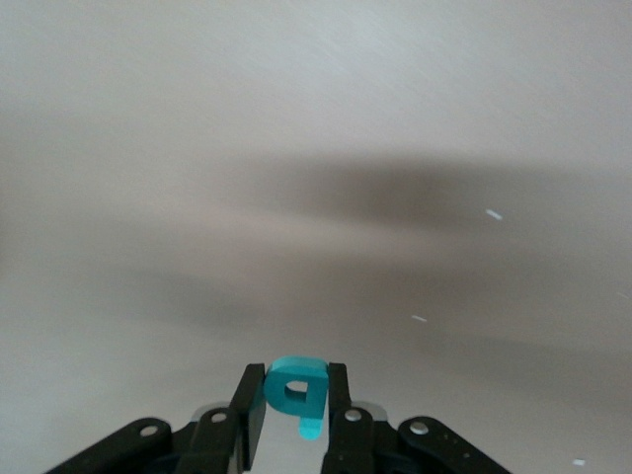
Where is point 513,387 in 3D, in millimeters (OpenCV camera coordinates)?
(111, 84, 217)

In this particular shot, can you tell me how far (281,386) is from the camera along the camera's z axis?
0.148 m

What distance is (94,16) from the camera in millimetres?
190

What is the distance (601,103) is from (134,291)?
0.874ft

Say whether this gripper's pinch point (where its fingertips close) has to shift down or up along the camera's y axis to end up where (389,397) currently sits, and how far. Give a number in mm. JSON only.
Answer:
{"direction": "down", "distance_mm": 33}

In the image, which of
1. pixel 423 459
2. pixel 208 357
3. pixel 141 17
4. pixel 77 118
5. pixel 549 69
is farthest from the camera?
pixel 208 357

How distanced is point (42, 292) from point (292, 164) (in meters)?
0.192

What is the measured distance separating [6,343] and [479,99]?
1.114 ft

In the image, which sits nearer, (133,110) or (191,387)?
(133,110)

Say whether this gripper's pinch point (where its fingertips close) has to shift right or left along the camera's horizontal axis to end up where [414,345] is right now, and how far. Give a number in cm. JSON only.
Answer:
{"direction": "right", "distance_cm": 6.5}

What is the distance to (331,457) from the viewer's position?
91 mm

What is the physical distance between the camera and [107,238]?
9.02 inches

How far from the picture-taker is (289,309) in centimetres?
22.4

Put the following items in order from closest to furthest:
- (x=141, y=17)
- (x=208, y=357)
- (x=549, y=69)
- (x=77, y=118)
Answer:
(x=549, y=69) < (x=141, y=17) < (x=77, y=118) < (x=208, y=357)

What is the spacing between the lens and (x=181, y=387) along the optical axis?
0.840 ft

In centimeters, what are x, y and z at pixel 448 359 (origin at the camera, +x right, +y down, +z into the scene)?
(7.4, 6.8, 21.8)

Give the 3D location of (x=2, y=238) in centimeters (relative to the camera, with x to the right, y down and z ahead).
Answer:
(-20.2, -0.2, 24.2)

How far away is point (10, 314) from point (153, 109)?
0.184 metres

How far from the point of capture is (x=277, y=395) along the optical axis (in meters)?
0.149

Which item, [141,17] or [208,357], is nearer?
[141,17]

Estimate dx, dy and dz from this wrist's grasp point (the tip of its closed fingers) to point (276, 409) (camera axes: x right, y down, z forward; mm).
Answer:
(-7, 5, -12)

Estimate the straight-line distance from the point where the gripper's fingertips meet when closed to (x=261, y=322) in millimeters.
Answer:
71

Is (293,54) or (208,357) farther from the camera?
(208,357)

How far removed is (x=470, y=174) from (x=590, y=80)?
61 mm

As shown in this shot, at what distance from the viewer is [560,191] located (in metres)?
0.181

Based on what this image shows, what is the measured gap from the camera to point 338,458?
90 millimetres

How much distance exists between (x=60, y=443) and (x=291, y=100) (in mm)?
311
